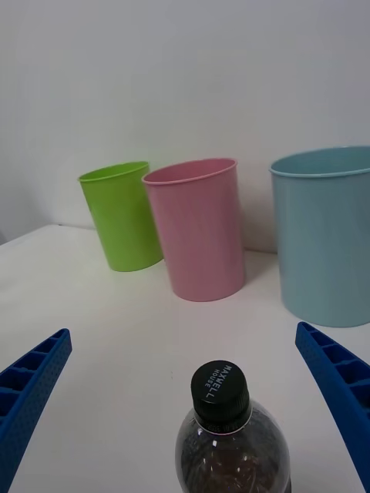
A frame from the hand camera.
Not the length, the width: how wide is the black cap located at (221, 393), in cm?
2.9 cm.

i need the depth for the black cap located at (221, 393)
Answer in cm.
15.2 cm.

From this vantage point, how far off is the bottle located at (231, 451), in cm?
15.9 cm.

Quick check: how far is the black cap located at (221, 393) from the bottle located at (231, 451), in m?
0.036 m.

